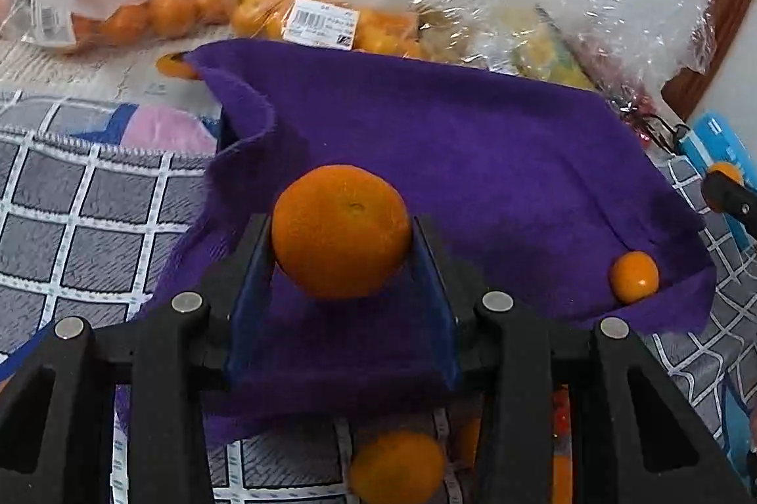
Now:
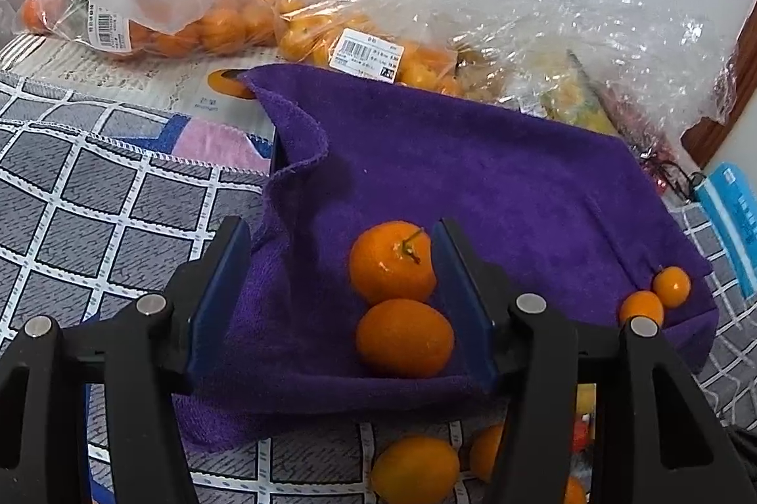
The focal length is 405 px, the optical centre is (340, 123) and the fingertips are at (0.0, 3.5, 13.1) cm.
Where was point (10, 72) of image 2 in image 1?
out of view
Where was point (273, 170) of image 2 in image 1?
[218, 151]
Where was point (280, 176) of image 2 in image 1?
[224, 156]
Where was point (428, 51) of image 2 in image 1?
[385, 15]
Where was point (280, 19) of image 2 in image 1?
out of view
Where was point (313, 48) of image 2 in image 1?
[265, 21]
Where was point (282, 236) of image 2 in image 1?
[228, 220]
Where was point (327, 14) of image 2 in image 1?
out of view
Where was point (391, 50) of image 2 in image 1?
[347, 17]
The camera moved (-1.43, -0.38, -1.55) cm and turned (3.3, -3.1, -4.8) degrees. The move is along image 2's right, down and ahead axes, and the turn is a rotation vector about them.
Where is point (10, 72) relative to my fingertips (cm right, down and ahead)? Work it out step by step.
In image 1: out of view, so can't triangulate
Depth ≈ 21.8 cm
Right of the camera ≈ -23.9 cm
Down from the camera ≈ -3.7 cm
From the fingertips = (right, down, depth) - fingertips = (-23.9, -3.7, 21.8) - (0.0, 3.5, 13.1) = (-23.9, -7.2, 8.7) cm
Between the fingers? no
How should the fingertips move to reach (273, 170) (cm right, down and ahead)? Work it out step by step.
In image 1: (218, 151)
Lens distortion: small
Corrected for the turn = (218, 151) rotated by (-3.3, 3.1, 4.8) degrees = (238, 165)
Shift in x = 238 - 273 = -35 px
Pixels from centre = 238 - 340 = -102 px
Depth = (focal length * move right - pixels from centre * move ahead) / shift = (405 * (-1.43) - (-102) * (-1.55)) / (-35) = (-579.15 - 158.1) / (-35) = -737.25 / (-35) = 21.1 cm
Right of the camera = (x - centre x) * depth / focal length = (273 - 340) * 21.1 / 405 = -3.5 cm
Down from the camera = (y - centre y) * depth / focal length = (170 - 123) * 21.1 / 405 = 2.4 cm
From the fingertips = (right, down, depth) - fingertips = (-3.5, 2.4, 21.1) - (0.0, 3.5, 13.1) = (-3.5, -1.1, 8.0) cm
Between the fingers? no
